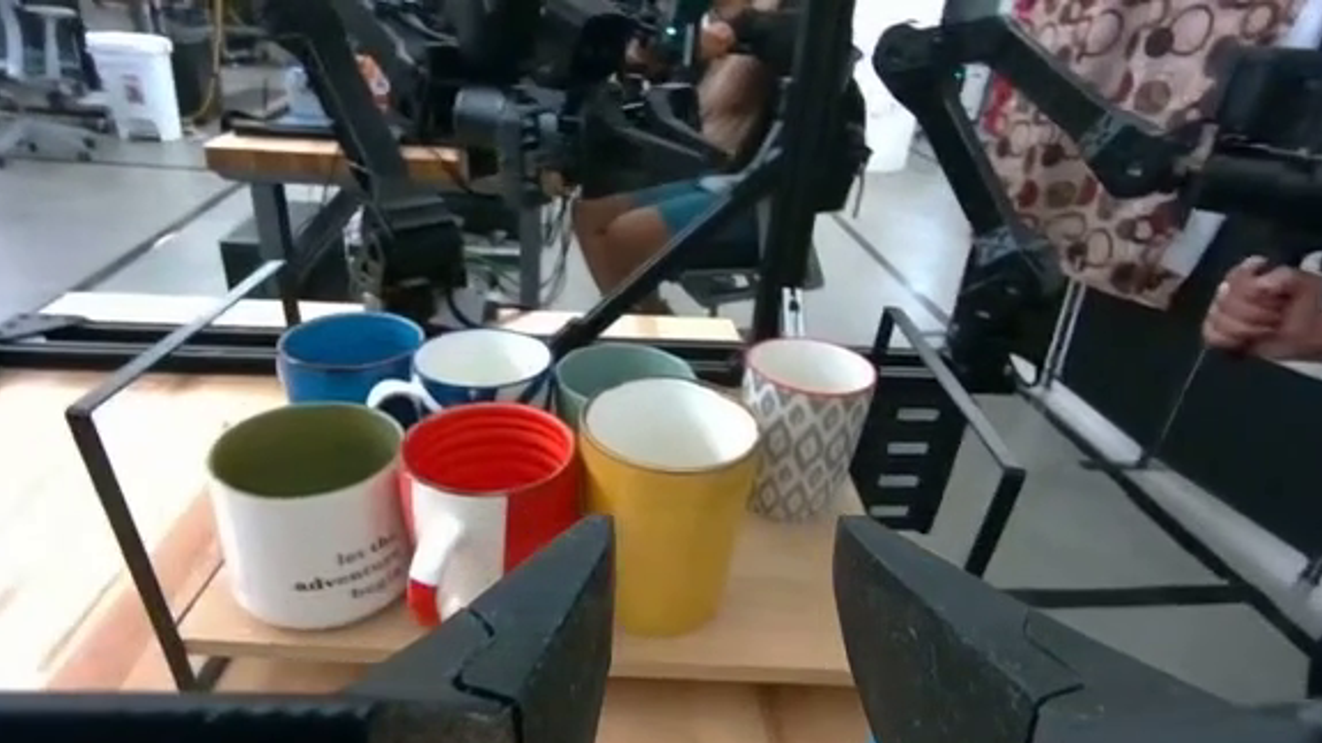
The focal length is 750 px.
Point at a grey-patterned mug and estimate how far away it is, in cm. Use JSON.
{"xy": [808, 378], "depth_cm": 48.4}
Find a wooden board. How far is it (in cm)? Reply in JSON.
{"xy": [771, 636], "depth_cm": 42.1}
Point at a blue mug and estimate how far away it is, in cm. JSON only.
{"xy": [474, 366], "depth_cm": 44.3}
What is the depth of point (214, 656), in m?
0.420
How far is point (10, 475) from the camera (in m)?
0.553
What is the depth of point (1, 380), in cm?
66.7
